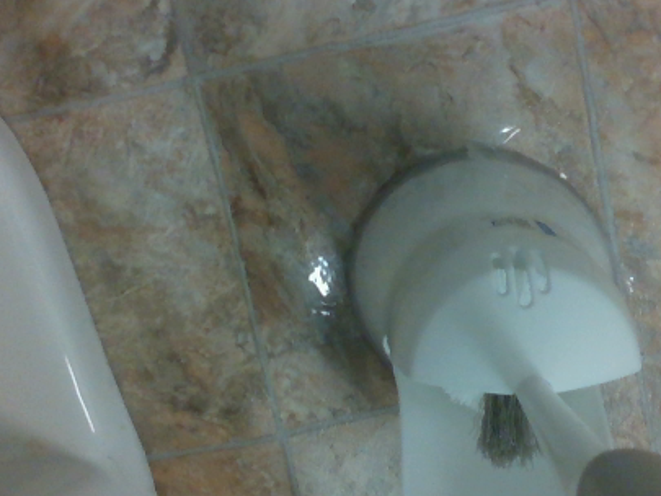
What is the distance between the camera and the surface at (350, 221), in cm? The depth is 51.0cm.
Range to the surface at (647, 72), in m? Its depth is about 0.484m.
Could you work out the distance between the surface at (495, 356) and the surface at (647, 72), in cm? roughly 21.2cm
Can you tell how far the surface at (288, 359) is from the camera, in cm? It's roughly 52.8cm from the lens.
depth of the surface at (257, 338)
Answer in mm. Estimated at 526mm.
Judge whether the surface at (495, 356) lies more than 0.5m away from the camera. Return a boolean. false
